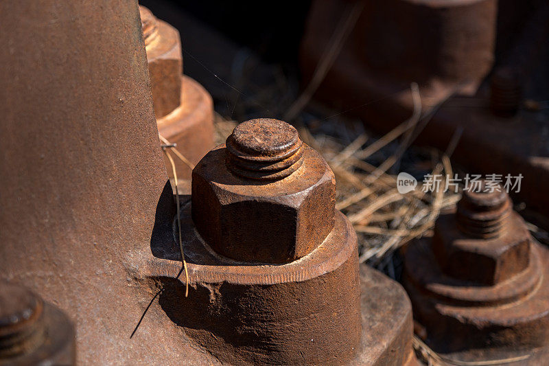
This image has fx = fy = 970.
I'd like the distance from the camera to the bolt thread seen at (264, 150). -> Around 32.0 cm.
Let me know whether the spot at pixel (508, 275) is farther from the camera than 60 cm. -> nope
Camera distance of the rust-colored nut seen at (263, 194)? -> Roughly 32.2 cm.
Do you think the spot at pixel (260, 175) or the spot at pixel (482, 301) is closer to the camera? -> The spot at pixel (260, 175).
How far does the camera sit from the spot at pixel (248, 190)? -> Depth: 32.4 cm.
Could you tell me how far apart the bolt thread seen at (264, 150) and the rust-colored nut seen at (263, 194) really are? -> Looks like 1.5 cm.
